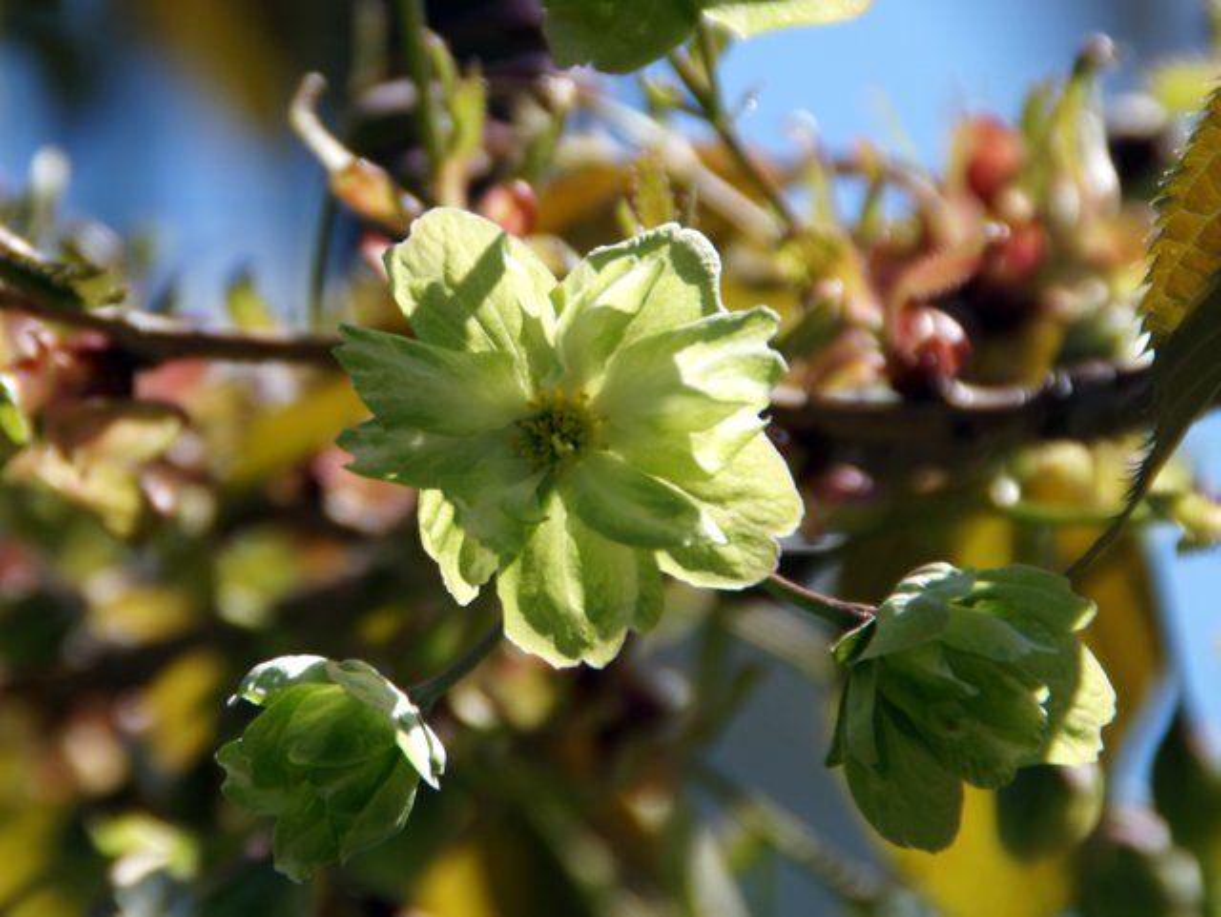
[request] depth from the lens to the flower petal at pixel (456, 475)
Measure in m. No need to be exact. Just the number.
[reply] 0.27
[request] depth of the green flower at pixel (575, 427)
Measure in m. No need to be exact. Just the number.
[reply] 0.27
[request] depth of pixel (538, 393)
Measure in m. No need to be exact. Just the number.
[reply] 0.27
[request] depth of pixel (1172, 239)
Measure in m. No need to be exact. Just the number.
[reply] 0.28
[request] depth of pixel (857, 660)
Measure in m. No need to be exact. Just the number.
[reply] 0.27
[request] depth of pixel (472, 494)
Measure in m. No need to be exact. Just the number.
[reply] 0.27
